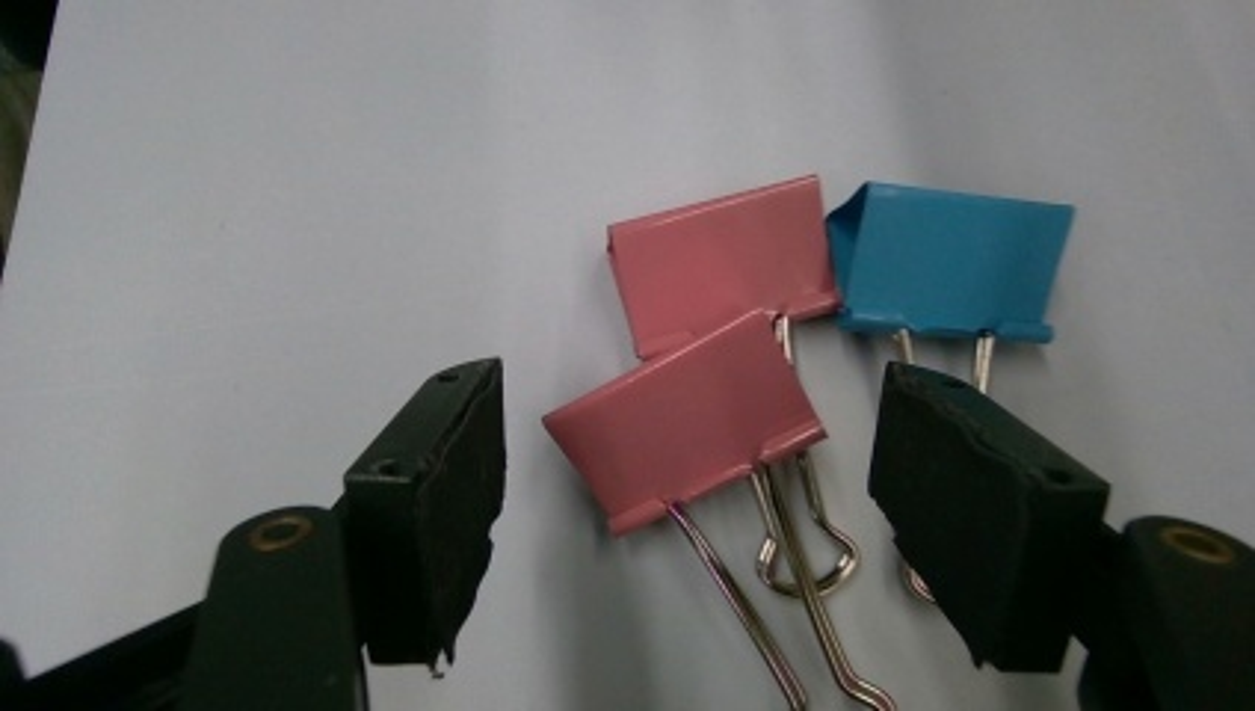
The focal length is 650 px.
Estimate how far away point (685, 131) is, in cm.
15.1
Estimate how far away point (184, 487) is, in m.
0.125
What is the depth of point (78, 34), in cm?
15.6
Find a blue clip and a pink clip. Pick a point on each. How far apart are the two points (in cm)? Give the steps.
Blue clip: pixel (942, 256), depth ≈ 12.1 cm
Pink clip: pixel (702, 416), depth ≈ 10.8 cm
Difference across the image ≈ 5.5 cm
Depth difference = 12.1 - 10.8 = 1.3 cm
Distance = sqrt(difference across the image^2 + depth difference^2) = sqrt(5.5^2 + 1.3^2) = 5.7 cm
